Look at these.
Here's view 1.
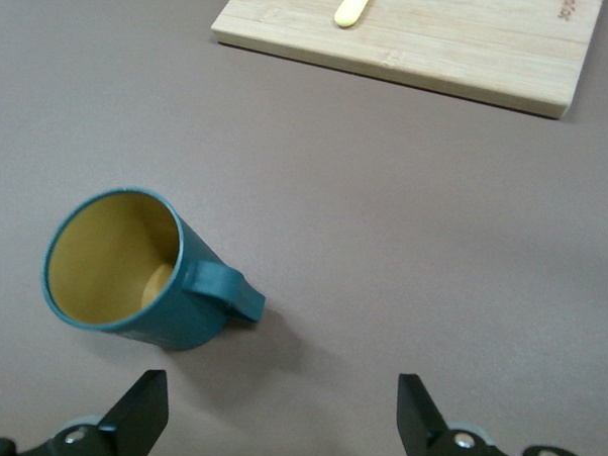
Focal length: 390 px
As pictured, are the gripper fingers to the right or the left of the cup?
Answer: right
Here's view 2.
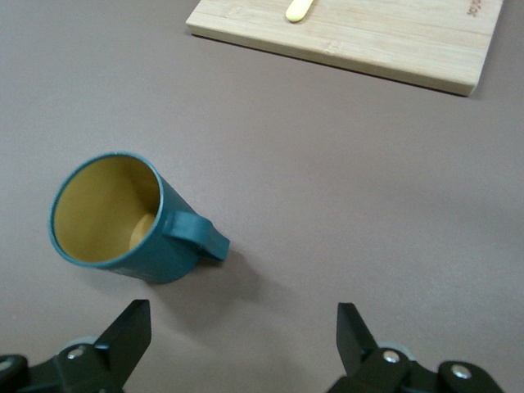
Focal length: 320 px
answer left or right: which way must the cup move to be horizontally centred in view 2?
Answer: right
